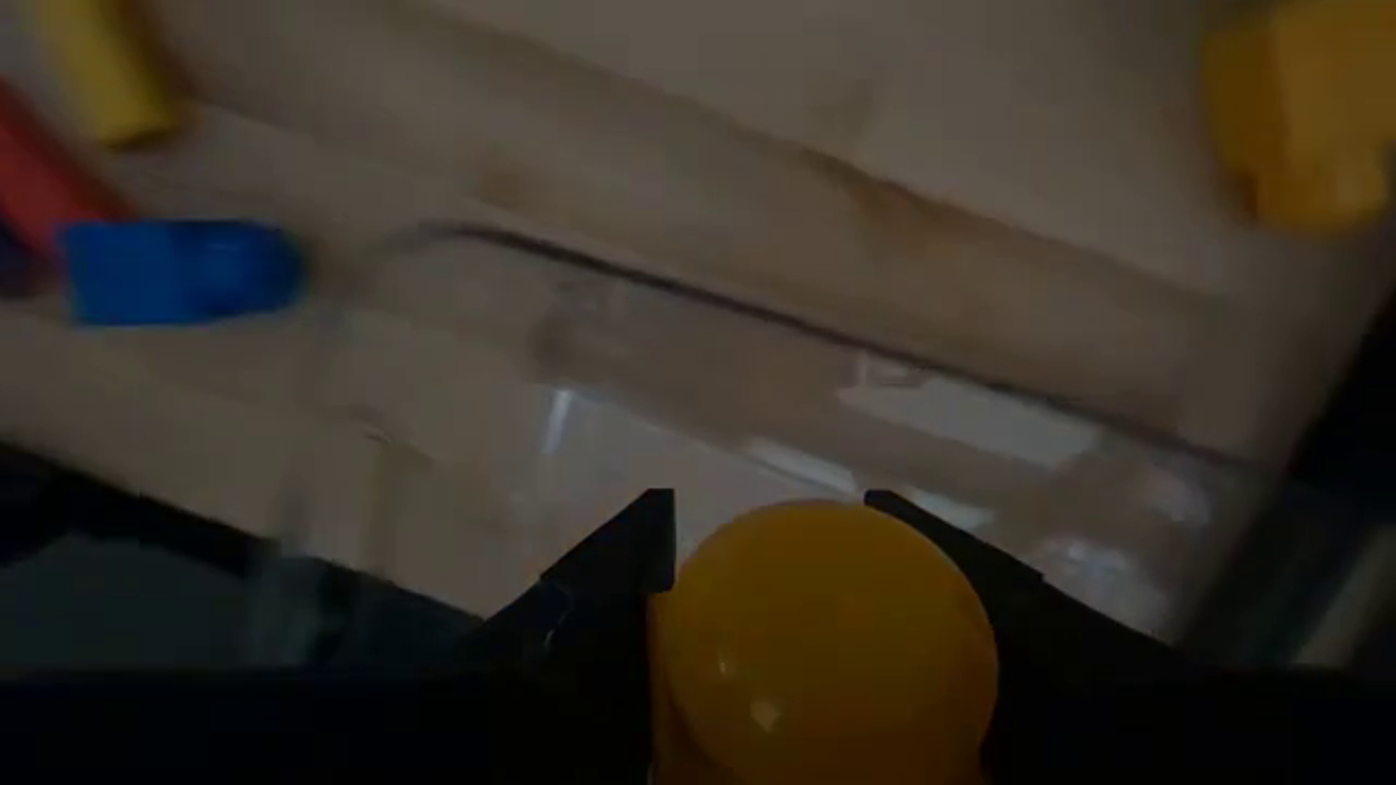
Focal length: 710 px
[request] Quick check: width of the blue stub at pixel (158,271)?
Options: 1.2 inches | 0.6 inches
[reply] 1.2 inches
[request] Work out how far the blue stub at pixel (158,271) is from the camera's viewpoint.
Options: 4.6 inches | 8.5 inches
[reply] 8.5 inches
